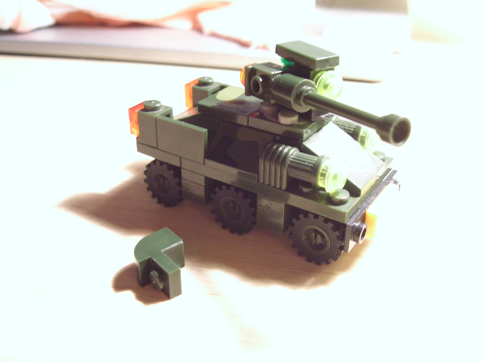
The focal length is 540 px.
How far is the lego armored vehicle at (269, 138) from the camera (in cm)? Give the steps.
Opposite edges: (129, 109), (370, 205)
Actual size: about 6.9 cm
Size in the image = sqrt((370 - 129)^2 + (205 - 109)^2) = 259 px
Distance = focal length * actual size / size in the image = 540 * 6.9 / 259 = 14.4 cm
